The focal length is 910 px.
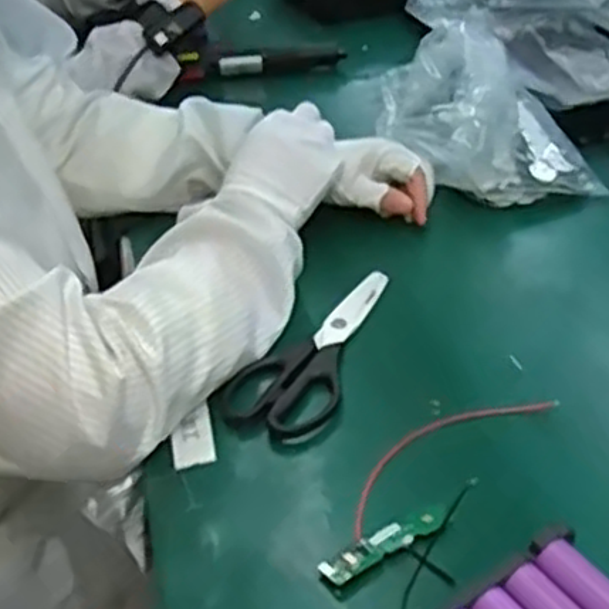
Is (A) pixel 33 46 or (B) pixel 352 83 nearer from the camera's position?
(A) pixel 33 46

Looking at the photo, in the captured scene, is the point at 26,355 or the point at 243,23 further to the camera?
the point at 243,23

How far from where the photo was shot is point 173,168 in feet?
2.685

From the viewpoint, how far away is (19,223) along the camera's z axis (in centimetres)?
60.9

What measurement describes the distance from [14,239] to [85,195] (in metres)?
0.285

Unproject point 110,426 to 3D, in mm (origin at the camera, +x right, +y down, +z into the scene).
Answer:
(-115, 72, 543)

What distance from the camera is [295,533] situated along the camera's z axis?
0.524m

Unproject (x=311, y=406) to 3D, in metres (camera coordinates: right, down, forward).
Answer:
(0.005, 0.068, 0.608)

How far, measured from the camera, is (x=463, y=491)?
531mm

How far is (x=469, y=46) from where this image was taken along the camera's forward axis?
2.766 ft

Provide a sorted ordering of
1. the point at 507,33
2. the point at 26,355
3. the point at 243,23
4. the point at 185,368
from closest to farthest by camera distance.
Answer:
the point at 26,355, the point at 185,368, the point at 507,33, the point at 243,23

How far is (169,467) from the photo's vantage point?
576mm

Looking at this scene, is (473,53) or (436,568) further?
(473,53)

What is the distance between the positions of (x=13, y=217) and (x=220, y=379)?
0.563 feet

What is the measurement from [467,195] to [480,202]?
1.4 cm

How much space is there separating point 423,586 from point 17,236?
0.331m

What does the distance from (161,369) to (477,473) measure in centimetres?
20.3

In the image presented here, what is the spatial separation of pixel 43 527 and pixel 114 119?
14.69 inches

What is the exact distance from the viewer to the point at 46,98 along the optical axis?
864 mm

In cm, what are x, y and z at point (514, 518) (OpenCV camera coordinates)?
(11.9, 12.1, 51.1)

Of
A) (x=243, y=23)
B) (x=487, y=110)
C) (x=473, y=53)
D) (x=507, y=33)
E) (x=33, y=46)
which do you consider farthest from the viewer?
(x=243, y=23)

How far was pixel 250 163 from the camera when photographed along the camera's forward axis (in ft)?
2.503

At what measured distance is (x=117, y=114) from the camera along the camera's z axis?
85.9cm
